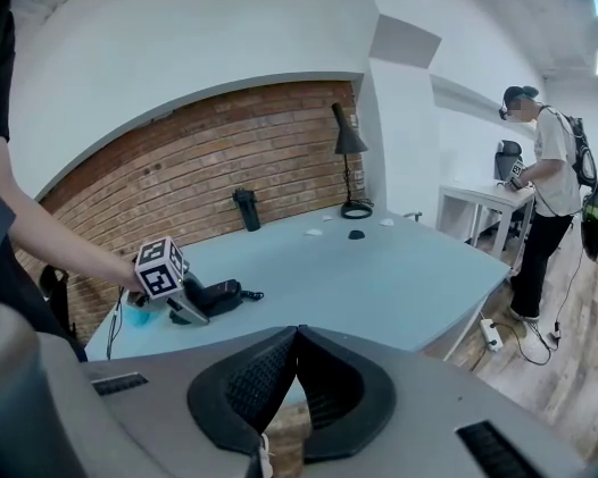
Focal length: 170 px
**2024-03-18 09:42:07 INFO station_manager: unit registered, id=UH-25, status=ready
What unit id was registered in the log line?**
The registered unit id is UH-25.

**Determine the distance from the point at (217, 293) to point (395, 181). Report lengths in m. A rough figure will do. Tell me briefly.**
Best guess: 0.86 m.

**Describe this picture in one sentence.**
A gripper's black fingers point toward a pale blue table holding a few items in a white room with a brick wall, with one person's arm reaching in at the left and another person standing at a white table on the right.

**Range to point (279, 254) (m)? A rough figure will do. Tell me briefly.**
Close to 0.55 m.

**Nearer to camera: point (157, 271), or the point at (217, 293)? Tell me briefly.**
Point (157, 271) sits closer.

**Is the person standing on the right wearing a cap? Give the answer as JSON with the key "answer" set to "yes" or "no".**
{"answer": "yes"}

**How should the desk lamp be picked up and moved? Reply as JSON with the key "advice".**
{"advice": "Grip the lamp low on its stem or by its round base, keep it upright, and avoid pulling on the shade."}

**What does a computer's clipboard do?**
It temporarily holds whatever you copy or cut so that you can paste it somewhere else.

